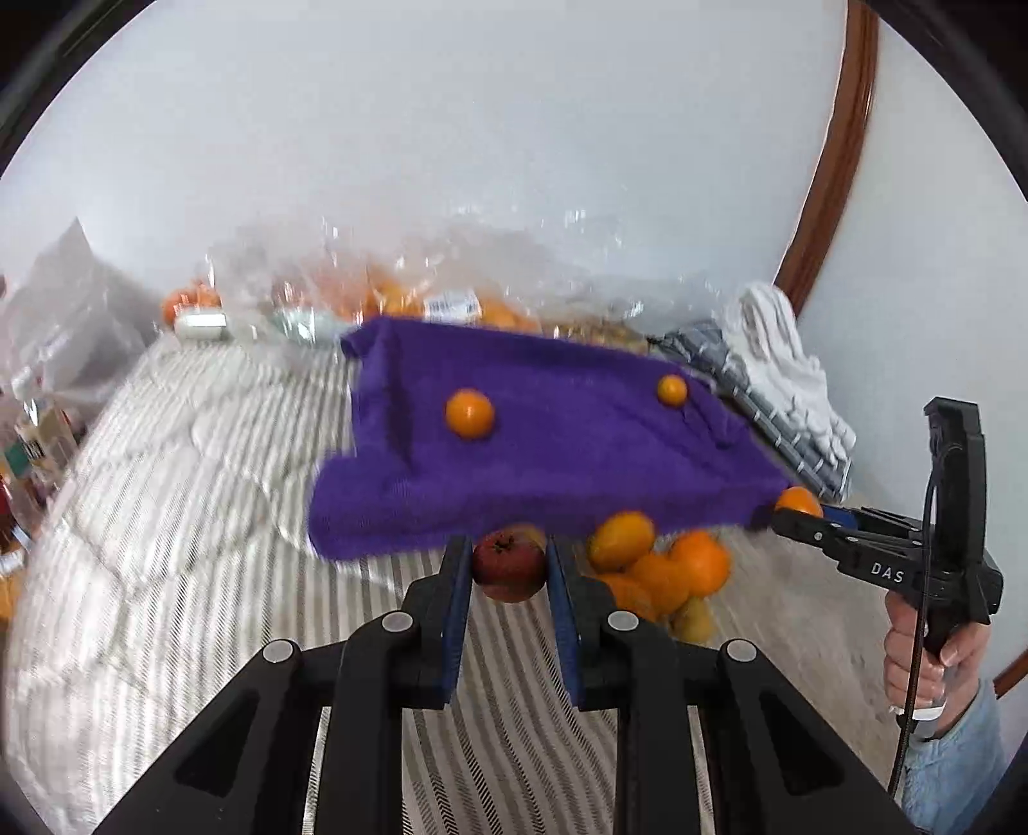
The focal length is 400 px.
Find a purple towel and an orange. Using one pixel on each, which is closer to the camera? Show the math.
Purple towel: at (583, 444), depth ≈ 29.8 cm
Orange: at (469, 410), depth ≈ 25.3 cm
Comparison: 25.3 < 29.8
Closer: orange
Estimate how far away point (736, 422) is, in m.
0.34
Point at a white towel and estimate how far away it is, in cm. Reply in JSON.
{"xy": [758, 325], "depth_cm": 44.3}
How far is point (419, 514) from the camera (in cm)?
17.6
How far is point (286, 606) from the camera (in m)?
0.15
